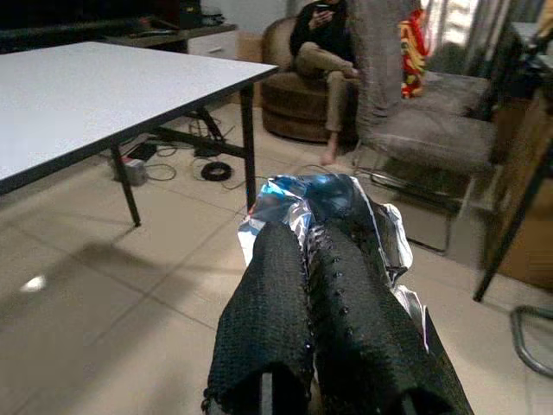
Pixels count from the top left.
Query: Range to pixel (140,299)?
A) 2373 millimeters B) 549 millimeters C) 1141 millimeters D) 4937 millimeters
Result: C
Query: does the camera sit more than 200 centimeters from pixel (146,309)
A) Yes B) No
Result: B
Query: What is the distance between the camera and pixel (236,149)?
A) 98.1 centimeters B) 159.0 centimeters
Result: A
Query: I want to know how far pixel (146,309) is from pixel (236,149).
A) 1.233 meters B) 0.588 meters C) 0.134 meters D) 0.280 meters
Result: B
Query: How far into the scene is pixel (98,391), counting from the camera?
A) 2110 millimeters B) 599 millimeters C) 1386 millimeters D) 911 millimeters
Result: D
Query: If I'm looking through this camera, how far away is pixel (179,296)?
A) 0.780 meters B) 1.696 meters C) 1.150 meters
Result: C
